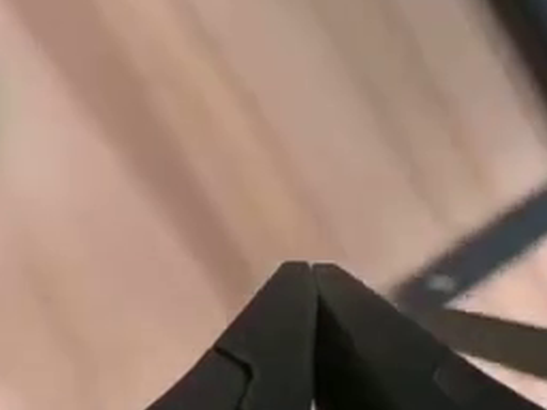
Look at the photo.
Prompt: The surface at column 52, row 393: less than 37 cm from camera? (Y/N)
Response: Y

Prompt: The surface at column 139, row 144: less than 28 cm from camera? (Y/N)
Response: Y

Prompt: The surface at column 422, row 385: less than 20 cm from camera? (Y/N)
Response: Y

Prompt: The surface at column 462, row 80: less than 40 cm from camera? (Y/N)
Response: Y

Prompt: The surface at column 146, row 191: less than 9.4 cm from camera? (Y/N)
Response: N

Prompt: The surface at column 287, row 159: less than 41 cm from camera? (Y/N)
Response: Y

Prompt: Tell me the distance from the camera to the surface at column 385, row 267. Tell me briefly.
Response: Estimated at 23.5 cm.

